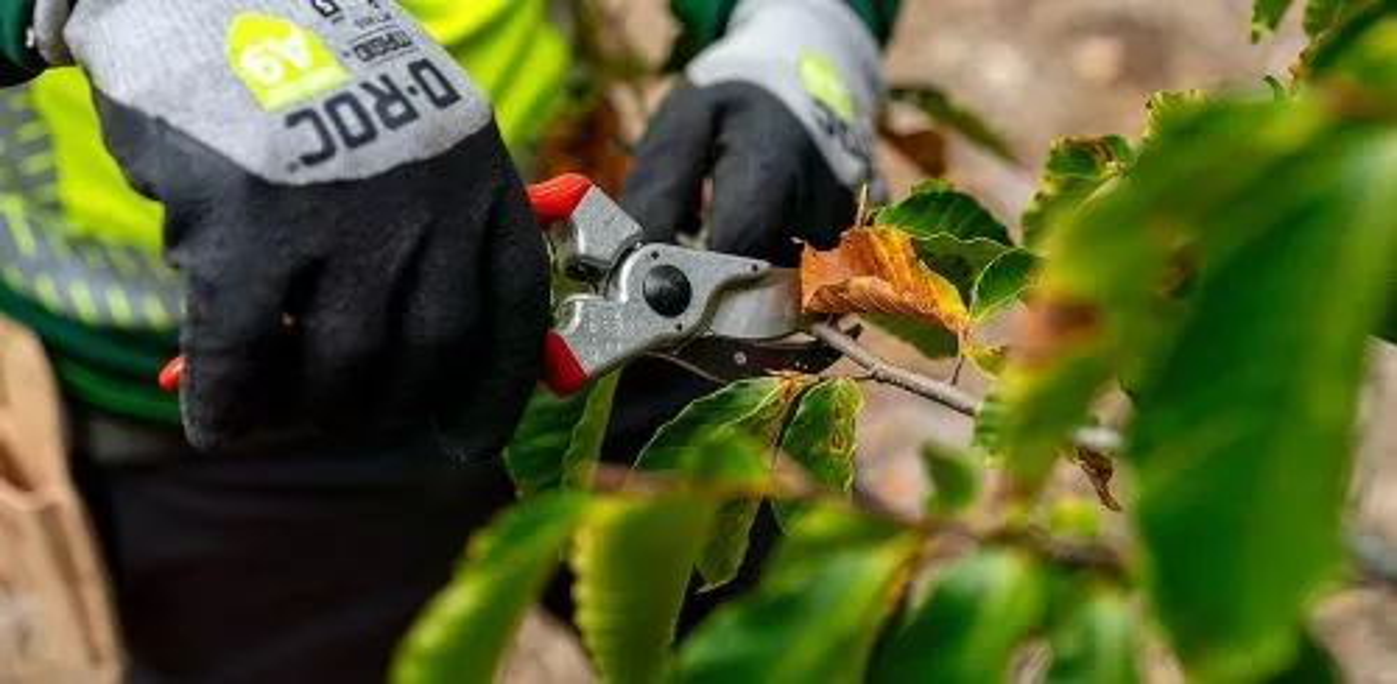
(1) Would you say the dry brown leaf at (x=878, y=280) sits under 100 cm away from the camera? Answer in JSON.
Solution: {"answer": true}
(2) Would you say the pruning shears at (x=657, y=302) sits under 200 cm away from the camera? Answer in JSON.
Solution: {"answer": true}
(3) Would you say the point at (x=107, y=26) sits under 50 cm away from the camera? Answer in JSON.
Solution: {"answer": false}
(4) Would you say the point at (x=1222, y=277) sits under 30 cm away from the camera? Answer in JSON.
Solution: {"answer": false}
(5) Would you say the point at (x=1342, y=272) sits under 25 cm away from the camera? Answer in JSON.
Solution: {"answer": false}
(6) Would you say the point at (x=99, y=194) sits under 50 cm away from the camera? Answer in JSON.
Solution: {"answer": false}
